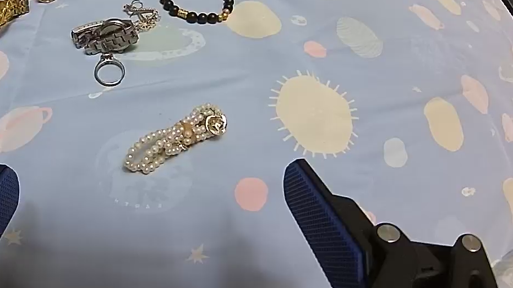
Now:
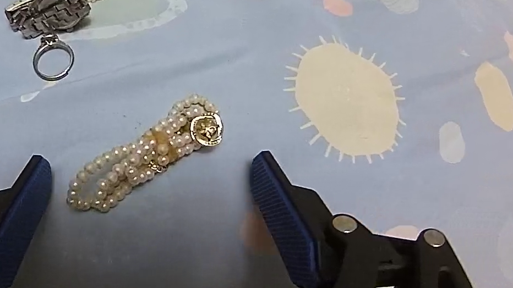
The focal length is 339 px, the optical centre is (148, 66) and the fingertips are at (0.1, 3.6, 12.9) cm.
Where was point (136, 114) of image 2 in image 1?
[167, 112]
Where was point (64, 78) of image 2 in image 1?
[118, 85]
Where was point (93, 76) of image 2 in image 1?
[138, 86]
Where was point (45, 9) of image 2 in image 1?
[105, 35]
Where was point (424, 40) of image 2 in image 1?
[382, 78]
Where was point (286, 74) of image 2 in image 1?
[271, 94]
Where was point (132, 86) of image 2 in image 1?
[166, 94]
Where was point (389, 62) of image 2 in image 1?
[350, 92]
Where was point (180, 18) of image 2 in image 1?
[200, 51]
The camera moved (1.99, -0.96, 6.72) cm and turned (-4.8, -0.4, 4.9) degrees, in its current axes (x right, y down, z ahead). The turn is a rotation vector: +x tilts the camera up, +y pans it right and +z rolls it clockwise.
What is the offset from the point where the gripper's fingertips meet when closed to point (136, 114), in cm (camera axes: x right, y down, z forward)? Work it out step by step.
In image 1: (167, 112)
Lens distortion: small
Corrected for the turn = (167, 112) rotated by (4.8, 0.4, -4.9) degrees = (172, 82)
Disparity in x = 172 − 136 = 36 px
Pixels from centre = 172 − 148 = 24 px
Depth = (focal length × move right − pixels from centre × move ahead) ÷ disparity = (339 × 1.99 − 24 × 6.72) ÷ 36 = (674.61 − 161.28) ÷ 36 = 513.33 ÷ 36 = 14.3 cm
Right of the camera = (x − centre x) × depth ÷ focal length = (136 − 148) × 14.3 ÷ 339 = -0.5 cm
Down from the camera = (y − centre y) × depth ÷ focal length = (114 − 66) × 14.3 ÷ 339 = 2.0 cm
From the fingertips = (right, down, depth) − fingertips = (-0.5, 2.0, 14.3) − (0.1, 3.6, 12.9) = (-0.6, -1.6, 1.4) cm
Between the fingers? no
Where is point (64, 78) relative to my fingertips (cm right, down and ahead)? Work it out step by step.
In image 1: (118, 85)
Lens distortion: small
Corrected for the turn = (118, 85) rotated by (4.8, 0.4, -4.9) degrees = (121, 59)
Disparity in x = 121 − 64 = 57 px
Pixels from centre = 121 − 148 = -27 px
Depth = (focal length × move right − pixels from centre × move ahead) ÷ disparity = (339 × 1.99 − (-27) × 6.72) ÷ 57 = (674.61 − (-181.44)) ÷ 57 = 856.05 ÷ 57 = 15.0 cm
Right of the camera = (x − centre x) × depth ÷ focal length = (64 − 148) × 15.0 ÷ 339 = -3.7 cm
Down from the camera = (y − centre y) × depth ÷ focal length = (78 − 66) × 15.0 ÷ 339 = 0.5 cm
From the fingertips = (right, down, depth) − fingertips = (-3.7, 0.5, 15.0) − (0.1, 3.6, 12.9) = (-3.8, -3.1, 2.1) cm
Between the fingers? no
